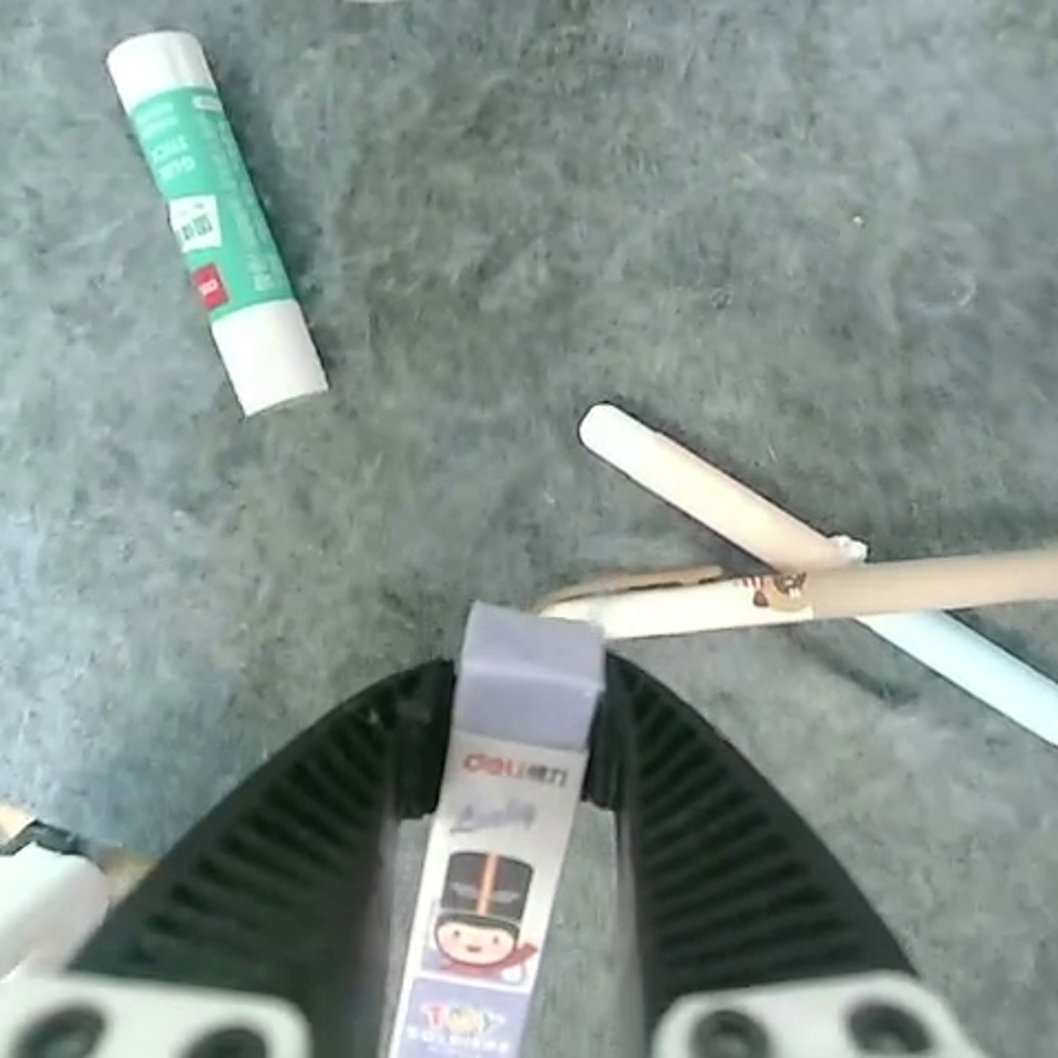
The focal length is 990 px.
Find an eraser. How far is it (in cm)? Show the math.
Location: (501, 838)
Endpoints: (430, 829), (564, 854)
Size in the image = sqrt((564 - 430)**2 + (854 - 829)**2) = 136 px
True size ~ 1.7 cm
Distance from the camera = focal length * true size / size in the image = 990 * 1.7 / 136 = 12.4 cm
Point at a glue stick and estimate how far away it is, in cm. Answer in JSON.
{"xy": [214, 221], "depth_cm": 21.4}
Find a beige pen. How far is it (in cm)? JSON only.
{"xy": [953, 583], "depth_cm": 21.8}
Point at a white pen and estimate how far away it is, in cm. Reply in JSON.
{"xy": [710, 492], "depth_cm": 22.1}
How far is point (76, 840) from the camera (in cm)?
25.7
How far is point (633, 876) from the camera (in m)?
0.096
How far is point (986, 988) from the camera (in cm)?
24.1
